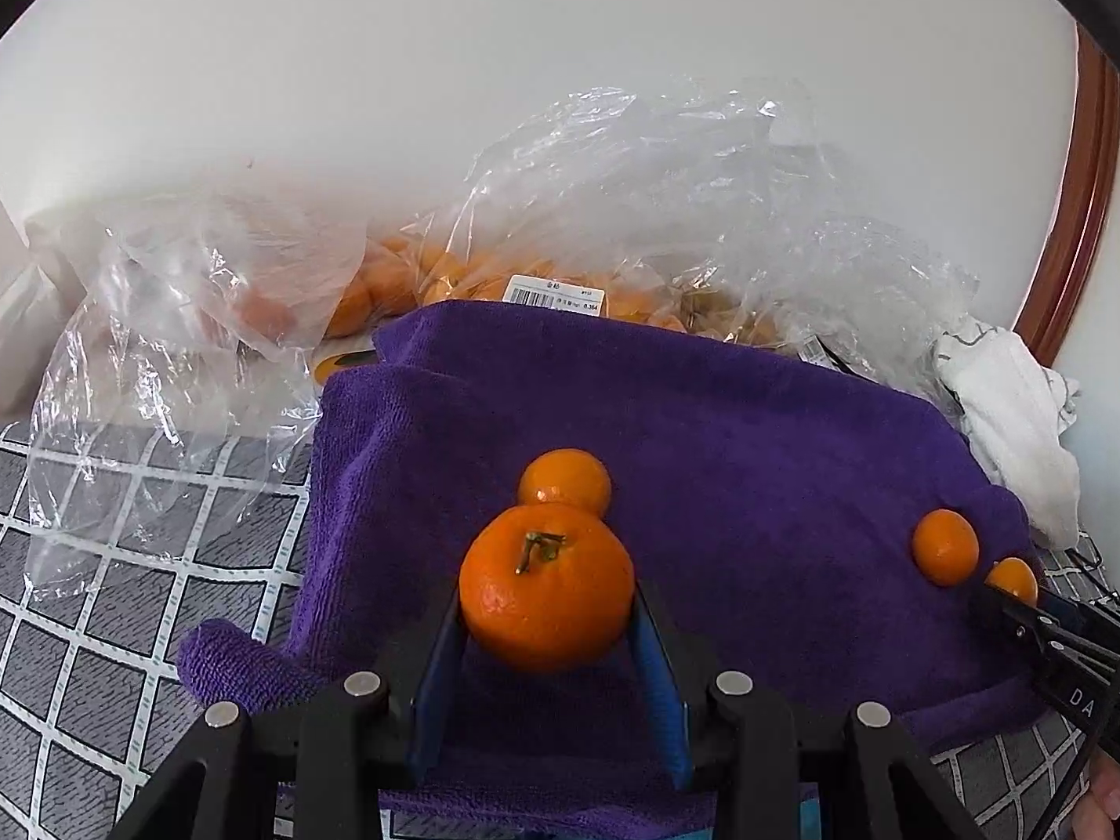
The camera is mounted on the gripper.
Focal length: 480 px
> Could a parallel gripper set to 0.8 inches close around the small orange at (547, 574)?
no
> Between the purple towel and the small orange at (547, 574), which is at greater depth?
the purple towel
